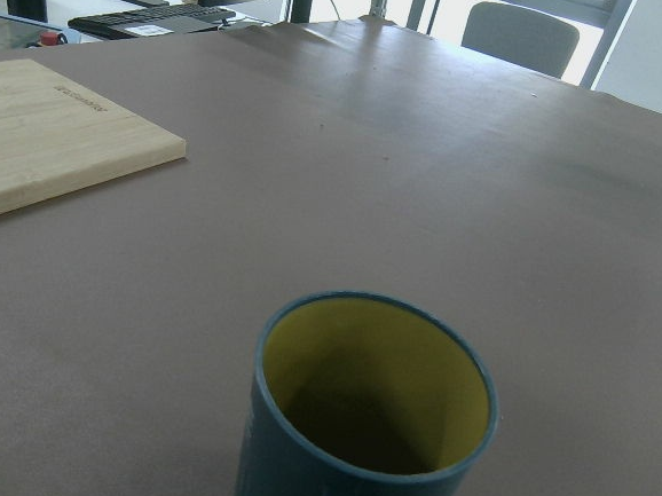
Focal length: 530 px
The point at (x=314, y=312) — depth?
20.1 cm
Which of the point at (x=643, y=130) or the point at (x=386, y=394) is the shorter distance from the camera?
the point at (x=386, y=394)
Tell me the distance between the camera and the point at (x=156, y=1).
143.9 cm
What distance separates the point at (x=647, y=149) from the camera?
85.4 cm
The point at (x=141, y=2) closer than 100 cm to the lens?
no
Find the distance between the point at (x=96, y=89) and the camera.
57.9 cm
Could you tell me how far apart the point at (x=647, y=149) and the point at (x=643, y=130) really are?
13.1 cm
